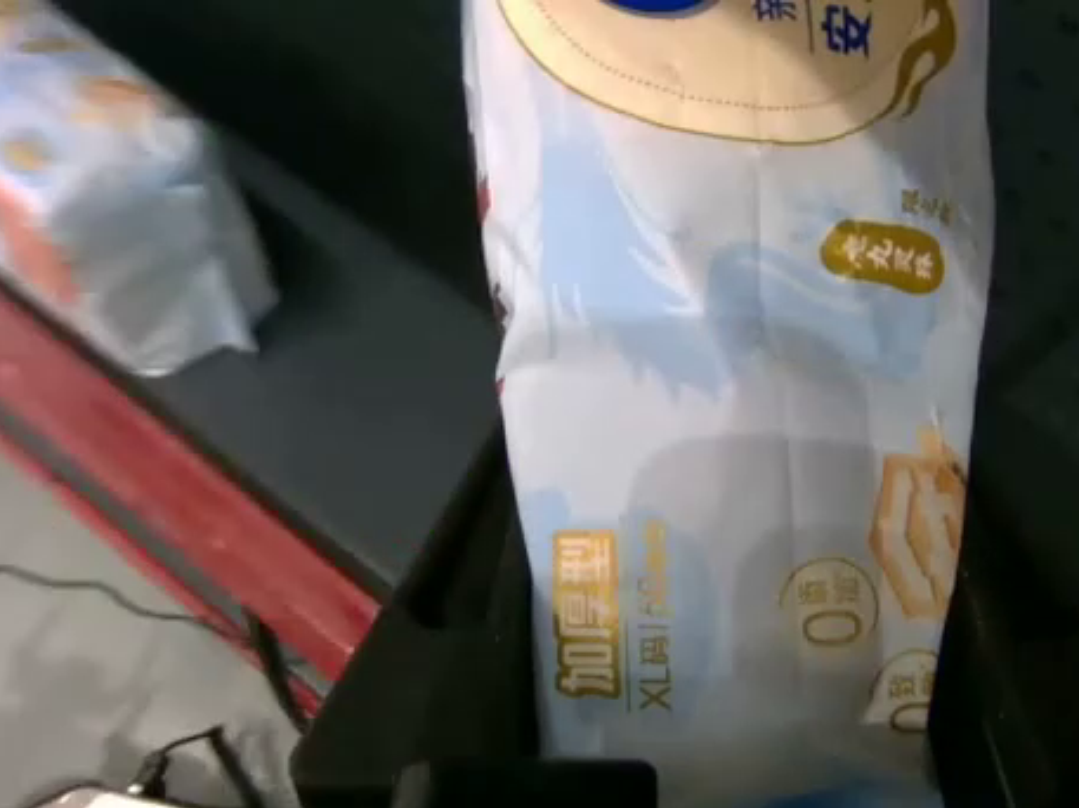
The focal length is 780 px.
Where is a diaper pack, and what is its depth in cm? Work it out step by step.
Position in the image: (728, 473)
Edge pixels: (501, 415), (973, 415)
Size in pixels = 973 - 501 = 472 px
True size ≈ 5.2 cm
Depth = focal length * true size / size in pixels = 780 * 5.2 / 472 = 8.6 cm
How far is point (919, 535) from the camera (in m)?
0.08
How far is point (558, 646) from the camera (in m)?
0.08
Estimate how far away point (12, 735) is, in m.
1.05
